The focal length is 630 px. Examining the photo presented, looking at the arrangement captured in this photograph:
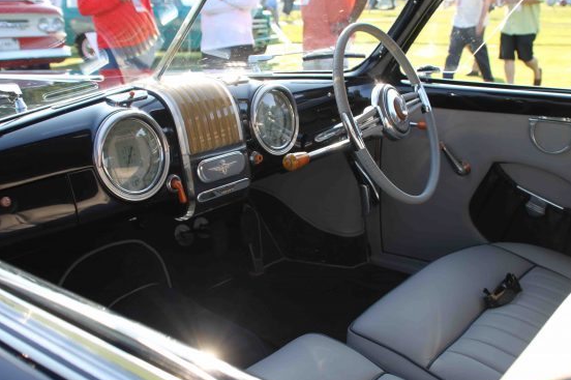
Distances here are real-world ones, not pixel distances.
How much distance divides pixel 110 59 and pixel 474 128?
1394 millimetres

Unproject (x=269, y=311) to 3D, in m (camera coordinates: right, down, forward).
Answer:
(-0.07, 0.51, 2.67)

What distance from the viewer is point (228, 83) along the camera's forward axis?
2121 mm

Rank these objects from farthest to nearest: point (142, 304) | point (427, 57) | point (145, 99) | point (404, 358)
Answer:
point (427, 57) → point (142, 304) → point (145, 99) → point (404, 358)

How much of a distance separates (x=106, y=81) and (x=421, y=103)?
1101 millimetres

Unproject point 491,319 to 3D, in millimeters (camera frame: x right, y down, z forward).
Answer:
(579, 363, 1758)

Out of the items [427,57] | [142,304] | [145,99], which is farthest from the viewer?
[427,57]

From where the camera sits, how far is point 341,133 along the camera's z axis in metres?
2.15

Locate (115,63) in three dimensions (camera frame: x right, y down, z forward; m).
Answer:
(-0.56, -0.41, 2.10)

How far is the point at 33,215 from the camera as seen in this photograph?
170 cm

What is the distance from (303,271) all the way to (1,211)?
5.19ft

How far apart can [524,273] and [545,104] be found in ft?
2.24

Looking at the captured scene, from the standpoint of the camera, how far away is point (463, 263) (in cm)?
201

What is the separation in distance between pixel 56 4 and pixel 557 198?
2.02 meters

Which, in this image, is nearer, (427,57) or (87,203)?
(87,203)

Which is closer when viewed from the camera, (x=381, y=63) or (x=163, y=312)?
(x=163, y=312)

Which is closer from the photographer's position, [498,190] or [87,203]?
[87,203]

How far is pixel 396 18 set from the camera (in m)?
2.55

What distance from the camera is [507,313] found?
1784 mm

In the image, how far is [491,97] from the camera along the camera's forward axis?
2.43 meters

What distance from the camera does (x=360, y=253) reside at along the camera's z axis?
290 cm

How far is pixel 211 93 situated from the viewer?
2020 millimetres

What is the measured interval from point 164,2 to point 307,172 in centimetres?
104
